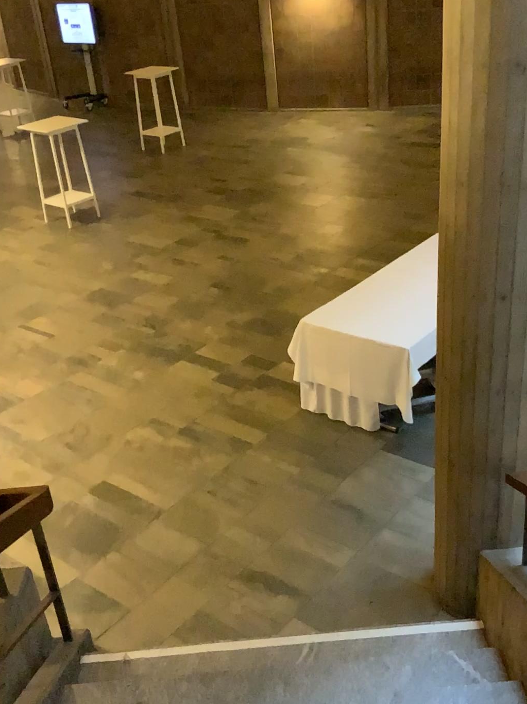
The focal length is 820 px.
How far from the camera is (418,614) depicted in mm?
4053

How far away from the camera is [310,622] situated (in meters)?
4.10

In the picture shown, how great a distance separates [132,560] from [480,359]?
2.45 meters

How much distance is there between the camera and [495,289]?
3224 millimetres

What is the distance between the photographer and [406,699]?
3181mm

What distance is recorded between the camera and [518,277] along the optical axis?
317cm

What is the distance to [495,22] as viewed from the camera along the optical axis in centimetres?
277

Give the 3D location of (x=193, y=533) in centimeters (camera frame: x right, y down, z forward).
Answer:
(-42, 109, 494)

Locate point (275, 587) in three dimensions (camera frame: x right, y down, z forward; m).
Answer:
(0.06, 1.27, 4.40)

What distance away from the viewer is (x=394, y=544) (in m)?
4.67

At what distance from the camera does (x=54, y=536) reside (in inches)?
195

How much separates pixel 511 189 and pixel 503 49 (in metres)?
0.48

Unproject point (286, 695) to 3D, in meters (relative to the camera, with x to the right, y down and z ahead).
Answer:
(0.09, 1.40, 3.29)

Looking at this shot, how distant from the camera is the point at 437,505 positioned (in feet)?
12.8
